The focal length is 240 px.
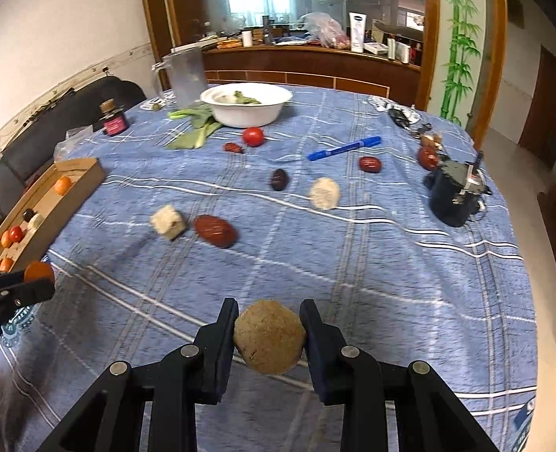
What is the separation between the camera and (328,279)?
18.8 cm

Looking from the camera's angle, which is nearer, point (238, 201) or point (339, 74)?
point (238, 201)

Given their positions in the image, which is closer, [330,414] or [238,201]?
[330,414]

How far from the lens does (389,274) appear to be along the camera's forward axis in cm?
18.5

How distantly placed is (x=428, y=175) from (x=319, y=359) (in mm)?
276

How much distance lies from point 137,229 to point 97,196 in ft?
0.460

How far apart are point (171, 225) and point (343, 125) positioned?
320mm

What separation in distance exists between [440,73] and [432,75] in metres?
0.137

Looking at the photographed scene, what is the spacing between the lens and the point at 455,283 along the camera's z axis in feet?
0.565

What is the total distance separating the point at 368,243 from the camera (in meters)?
0.209

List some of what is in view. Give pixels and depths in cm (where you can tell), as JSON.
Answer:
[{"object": "small jar", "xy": [114, 121], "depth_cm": 42.8}, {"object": "white bowl", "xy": [247, 110], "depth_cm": 33.0}, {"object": "red date", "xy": [216, 231], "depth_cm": 20.1}, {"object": "dark date", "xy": [278, 179], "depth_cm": 25.9}, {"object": "round tan fruit", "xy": [269, 337], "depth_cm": 8.7}, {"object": "clear jug", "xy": [186, 74]}]

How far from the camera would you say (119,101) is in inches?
41.13

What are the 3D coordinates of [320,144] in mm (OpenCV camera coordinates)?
(61, -118, 330)

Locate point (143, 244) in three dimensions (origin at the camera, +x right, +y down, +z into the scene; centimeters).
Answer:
(-13.8, 1.7, 21.9)

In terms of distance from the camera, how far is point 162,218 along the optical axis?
0.208 metres

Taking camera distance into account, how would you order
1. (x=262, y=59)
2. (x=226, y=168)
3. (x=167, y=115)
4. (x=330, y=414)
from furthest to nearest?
(x=262, y=59) > (x=167, y=115) > (x=226, y=168) > (x=330, y=414)

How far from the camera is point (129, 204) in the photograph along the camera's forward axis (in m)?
0.263

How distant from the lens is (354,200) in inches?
9.67
